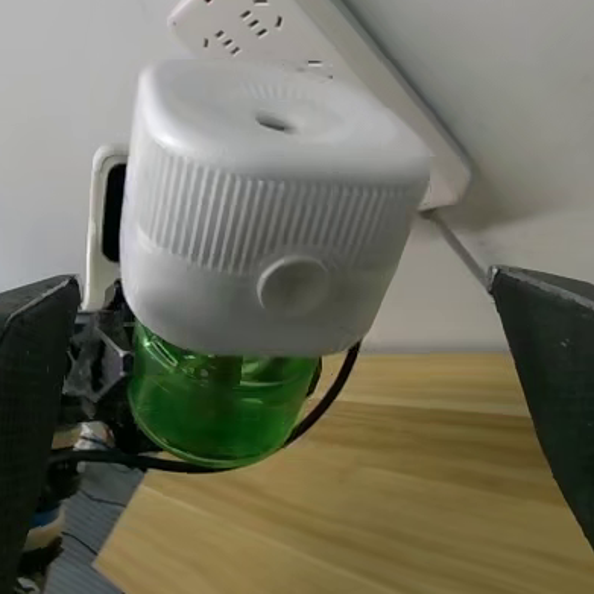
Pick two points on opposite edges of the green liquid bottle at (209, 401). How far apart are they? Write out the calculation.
Physical size ≈ 3.2 cm
Endpoints: (129, 386), (296, 418)
Apparent size = √((296 - 129)² + (418 - 386)²) = 170 px
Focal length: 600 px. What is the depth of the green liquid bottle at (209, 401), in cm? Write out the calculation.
Depth = focal length · physical size / apparent size = 600 · 3.2 / 170 = 11.3 cm
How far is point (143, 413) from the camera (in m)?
0.113
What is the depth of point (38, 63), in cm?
50.0
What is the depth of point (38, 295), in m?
0.085
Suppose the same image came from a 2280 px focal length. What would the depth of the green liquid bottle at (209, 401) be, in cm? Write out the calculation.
Depth = focal length · physical size / apparent size = 2280 · 3.2 / 170 = 42.9 cm
